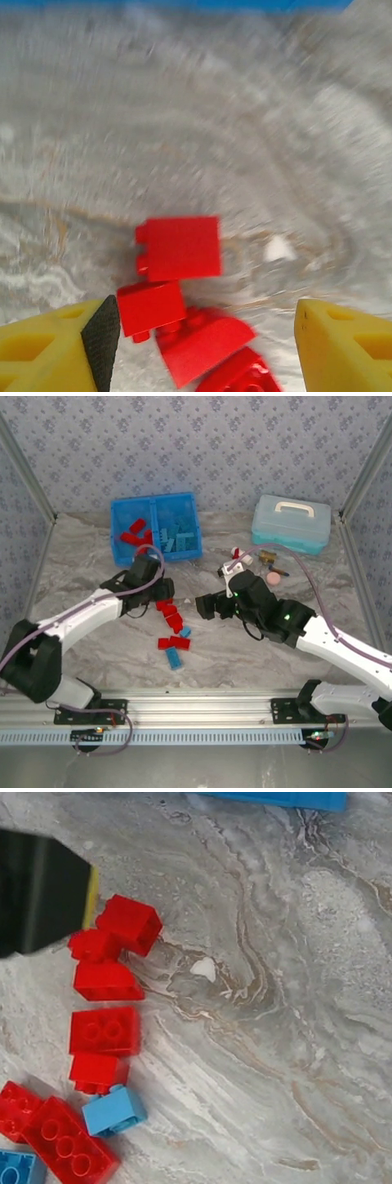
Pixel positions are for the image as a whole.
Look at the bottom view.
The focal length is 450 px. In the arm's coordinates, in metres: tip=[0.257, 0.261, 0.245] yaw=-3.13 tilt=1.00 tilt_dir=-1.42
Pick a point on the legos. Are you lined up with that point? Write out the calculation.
Legos: at (106, 1031)
Going straight down, the gripper lands at: (255, 1164)
Error right in the image ≈ -0.096 m
Error up in the image ≈ 0.088 m
Image right, in the arm's axes = (cos(yaw), sin(yaw)) = (cos(-3.13), sin(-3.13)) = (-1.000, -0.012)
Image up, in the arm's axes = (-sin(yaw), cos(yaw)) = (0.012, -1.000)
Move = error right × image right + error up × image up = -0.096 × (-1.000, -0.012) + 0.088 × (0.012, -1.000) = (0.097, -0.087) m
Target = tip + move = (0.257, 0.261) + (0.097, -0.087) = (0.354, 0.174) m
Length of the move = √(0.097² + (-0.087)²) = 0.130 m
Lined up (within 0.02 m)? 0.130 ≥ 0.02, so no
